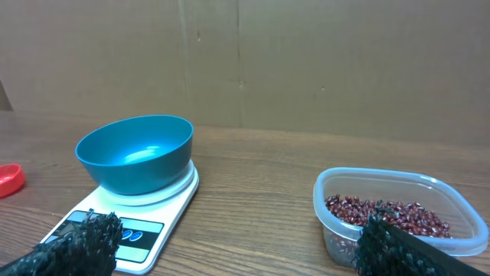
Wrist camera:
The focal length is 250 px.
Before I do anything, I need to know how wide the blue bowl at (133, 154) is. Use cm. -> 13.7 cm
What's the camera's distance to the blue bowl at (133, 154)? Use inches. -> 17.3 in
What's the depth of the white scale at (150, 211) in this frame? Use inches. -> 13.4 in
